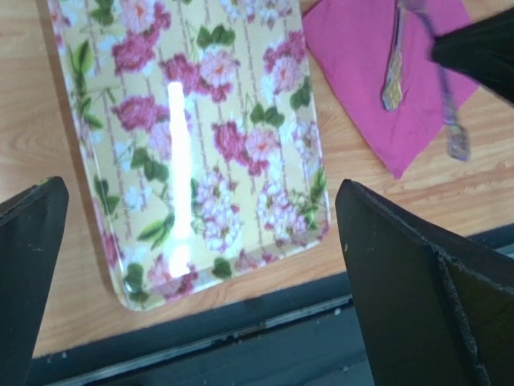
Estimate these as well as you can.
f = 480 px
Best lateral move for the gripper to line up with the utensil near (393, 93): right.
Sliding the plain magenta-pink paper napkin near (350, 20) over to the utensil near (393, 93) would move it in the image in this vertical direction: down.
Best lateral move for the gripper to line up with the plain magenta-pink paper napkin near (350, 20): right.
